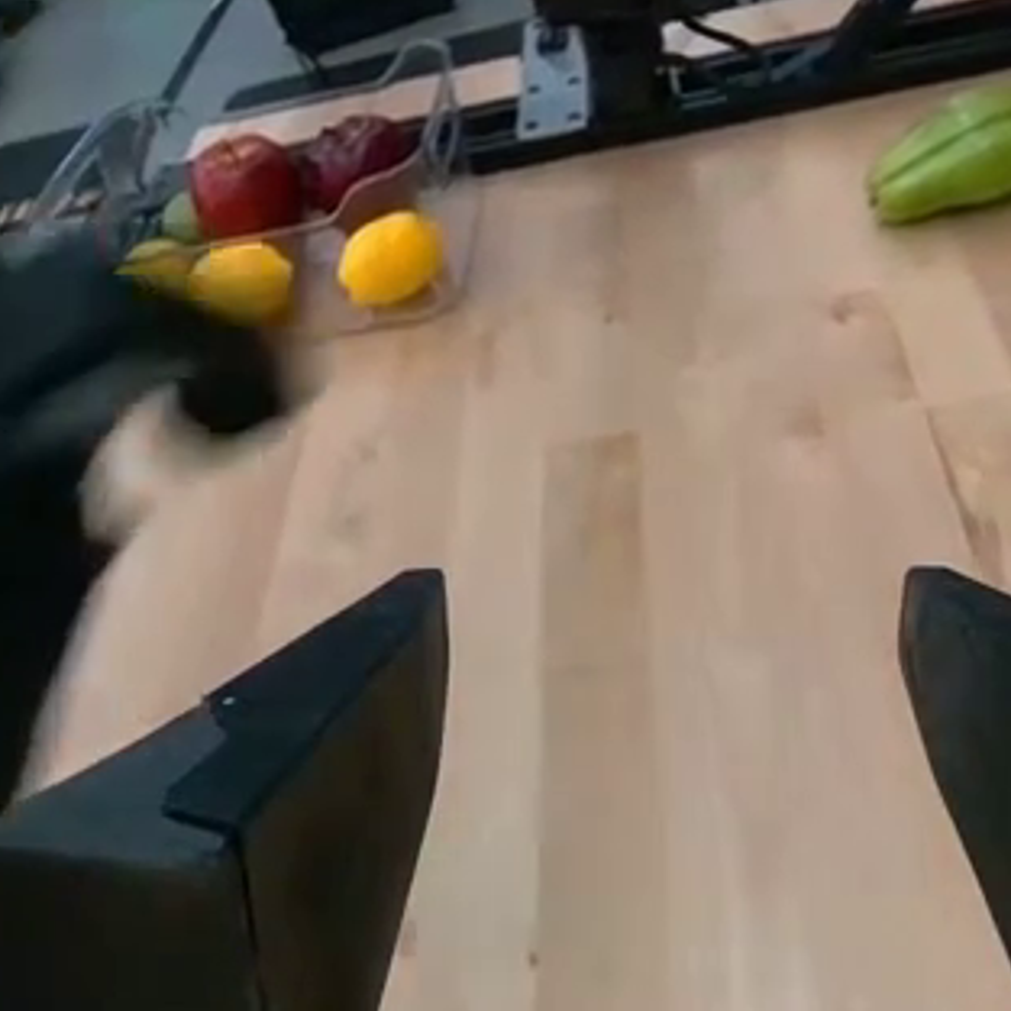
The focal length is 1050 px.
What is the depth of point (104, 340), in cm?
17.5
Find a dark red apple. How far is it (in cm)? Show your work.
Pixel: (360, 150)
Edge pixels: (307, 185), (395, 124)
Size in pixels = √((395 − 307)² + (185 − 124)²) = 107 px
Physical size ≈ 6.9 cm
Distance from the camera = focal length × physical size ÷ size in pixels = 1050 × 6.9 ÷ 107 = 67.7 cm
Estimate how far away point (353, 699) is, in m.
0.08
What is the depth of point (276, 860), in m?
0.06
